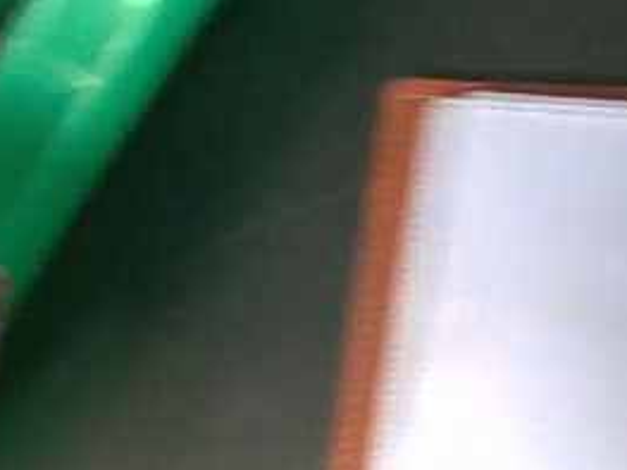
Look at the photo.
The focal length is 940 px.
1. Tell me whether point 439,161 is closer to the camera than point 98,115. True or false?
true
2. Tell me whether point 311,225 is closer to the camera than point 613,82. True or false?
false
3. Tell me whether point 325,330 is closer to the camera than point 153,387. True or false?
true
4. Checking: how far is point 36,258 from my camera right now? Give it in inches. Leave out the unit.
8.7
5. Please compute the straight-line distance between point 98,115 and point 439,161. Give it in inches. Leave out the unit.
2.9
